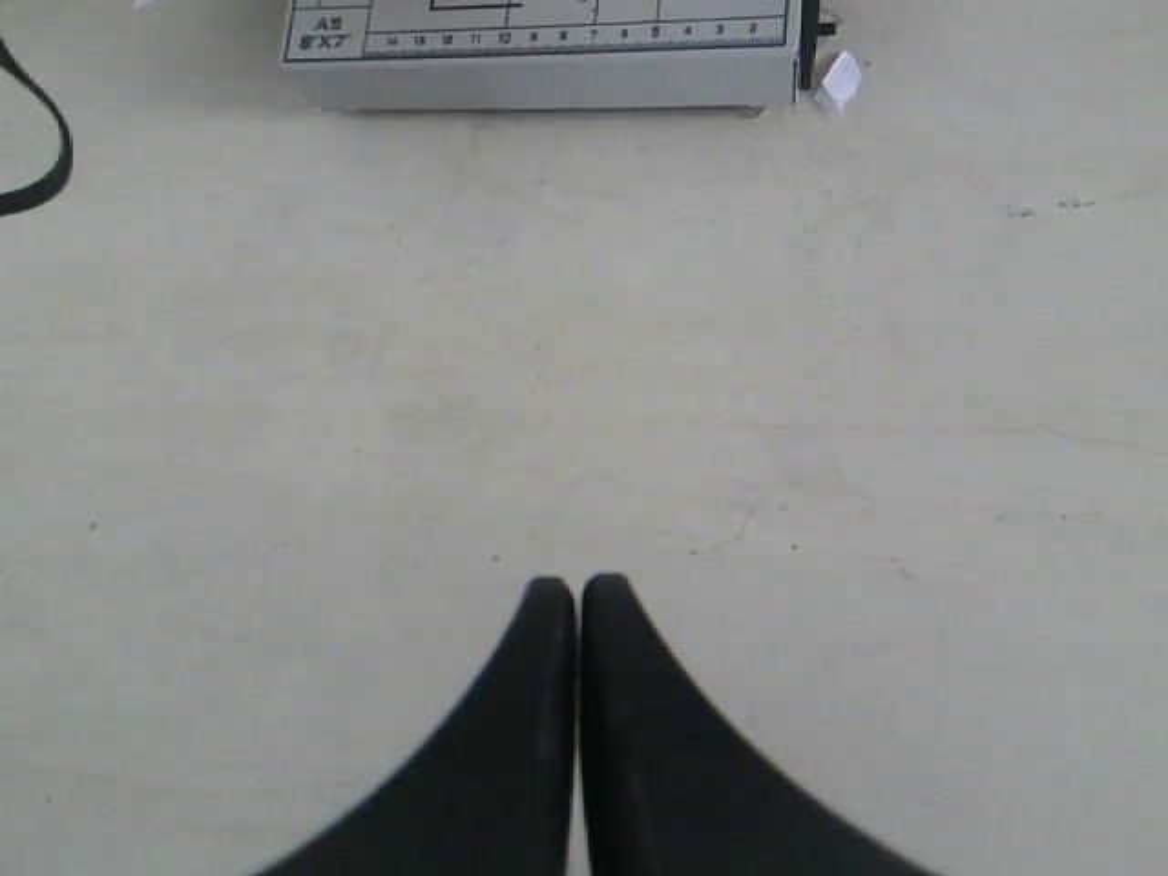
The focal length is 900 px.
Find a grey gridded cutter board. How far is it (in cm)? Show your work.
Pixel: (358, 53)
Edges: (283, 54), (796, 54)
Size in the image = 796 - 283 = 513 px
True size ≈ 17.5 cm
Depth = focal length * true size / size in the image = 900 * 17.5 / 513 = 30.7 cm
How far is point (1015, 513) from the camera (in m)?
0.270
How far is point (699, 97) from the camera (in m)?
0.306
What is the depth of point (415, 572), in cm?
31.1
